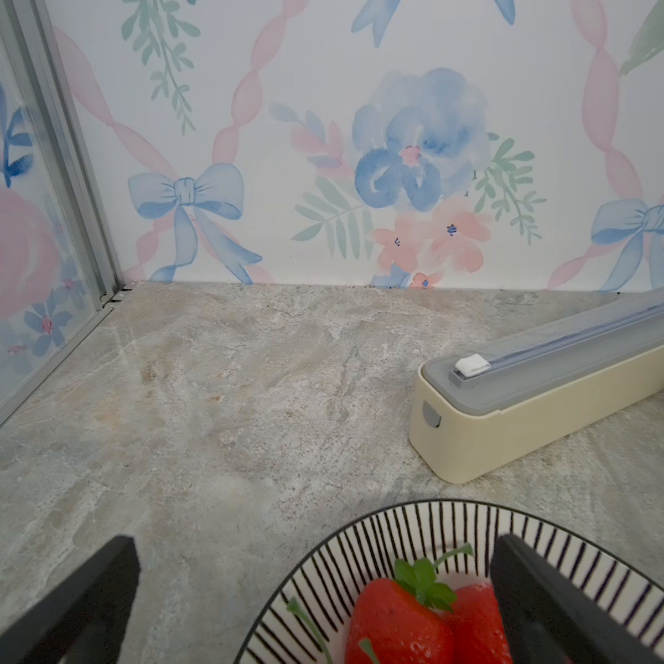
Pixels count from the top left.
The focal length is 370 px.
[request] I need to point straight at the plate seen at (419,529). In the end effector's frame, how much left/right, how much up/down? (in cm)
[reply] Right by 5.0 cm, down by 7.3 cm
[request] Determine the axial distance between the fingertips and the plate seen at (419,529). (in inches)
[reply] Around 2.4 in
